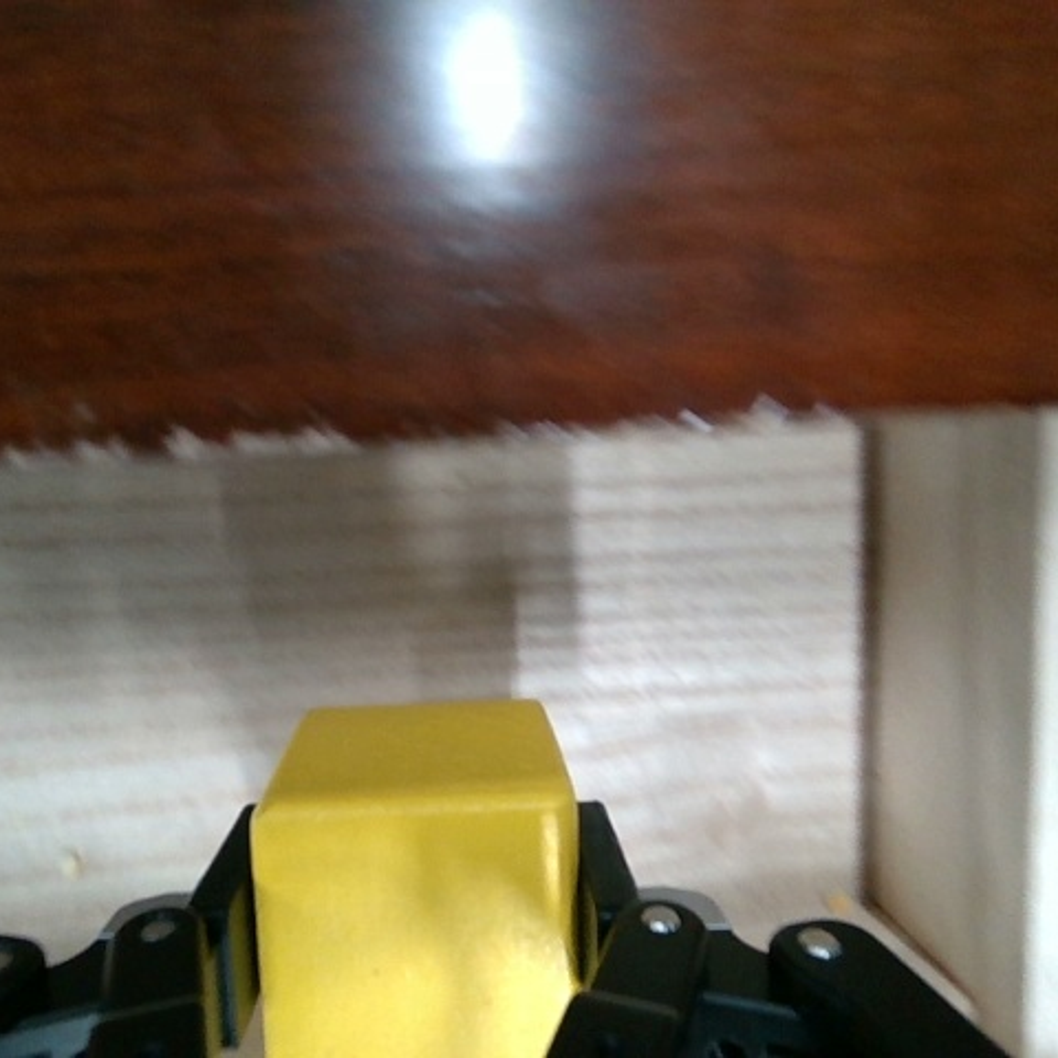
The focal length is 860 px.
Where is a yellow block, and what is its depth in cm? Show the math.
Location: (415, 827)
Opposite edges: (254, 879), (574, 879)
Size in the image = 574 - 254 = 320 px
Real size: about 4.8 cm
Depth = focal length * real size / size in the image = 860 * 4.8 / 320 = 12.9 cm
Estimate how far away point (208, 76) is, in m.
0.09
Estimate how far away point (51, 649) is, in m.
0.18
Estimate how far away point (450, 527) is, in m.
0.19
